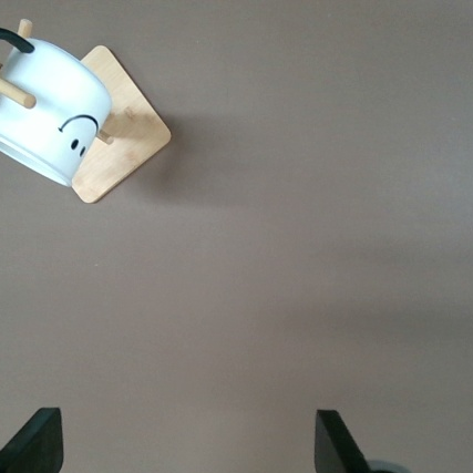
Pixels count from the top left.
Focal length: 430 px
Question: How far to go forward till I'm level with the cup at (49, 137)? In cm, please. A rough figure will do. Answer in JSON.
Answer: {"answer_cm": 17}

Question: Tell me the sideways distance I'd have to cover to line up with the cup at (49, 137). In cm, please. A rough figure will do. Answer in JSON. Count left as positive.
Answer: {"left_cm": 12}

